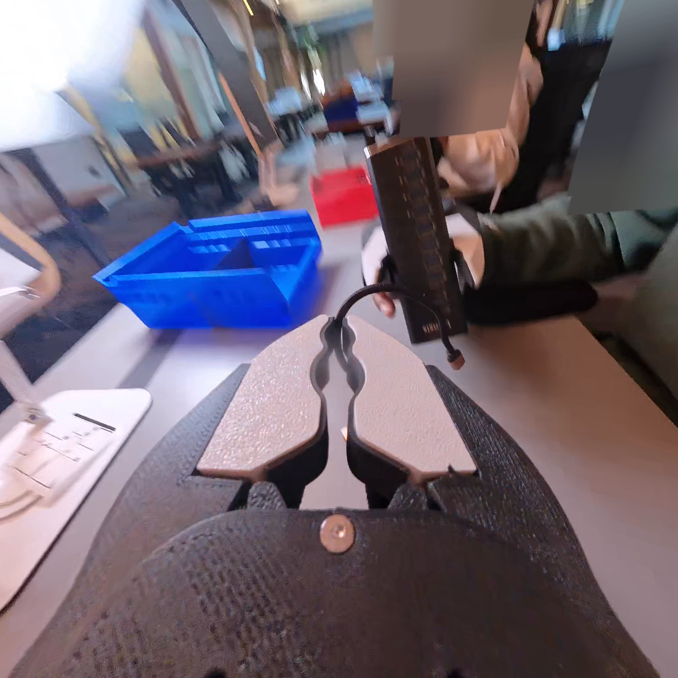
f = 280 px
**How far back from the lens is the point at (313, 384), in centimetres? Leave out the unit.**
8.8

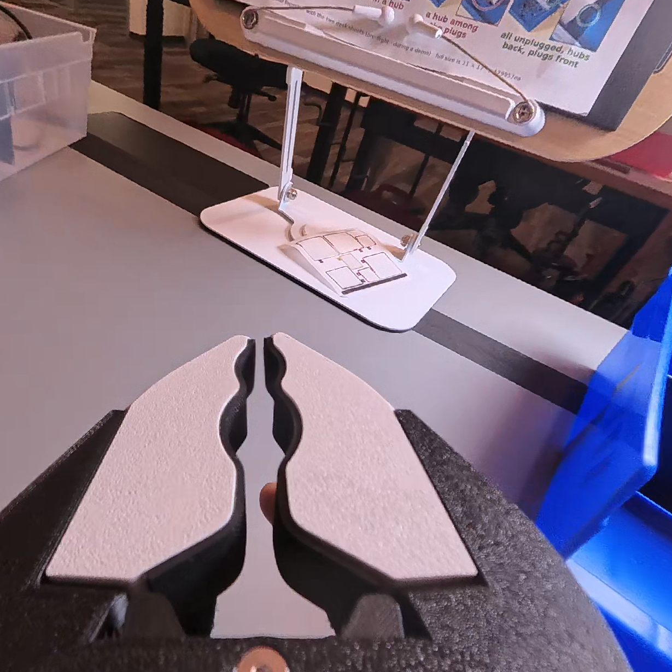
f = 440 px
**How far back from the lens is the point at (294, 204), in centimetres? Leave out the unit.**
48.8

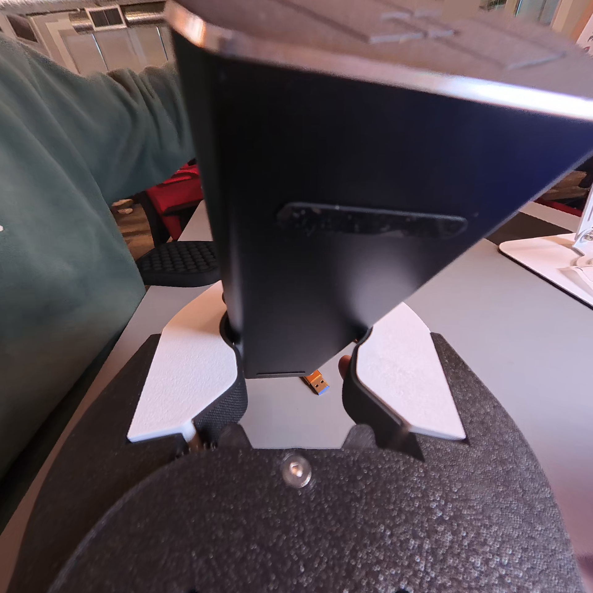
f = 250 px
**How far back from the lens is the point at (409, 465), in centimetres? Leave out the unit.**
5.0

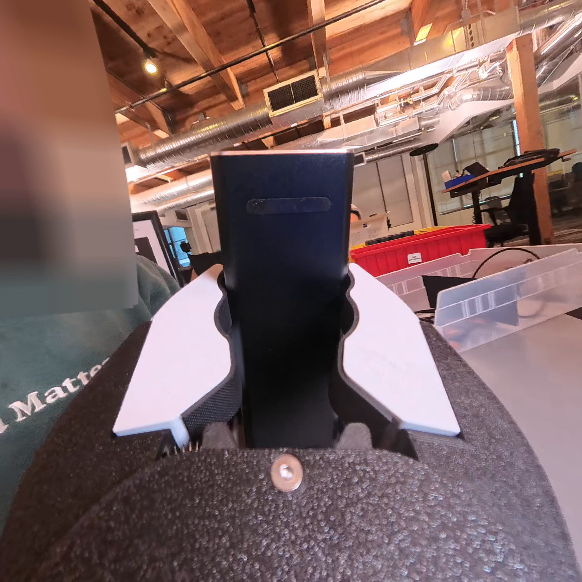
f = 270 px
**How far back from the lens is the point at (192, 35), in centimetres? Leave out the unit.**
244.5

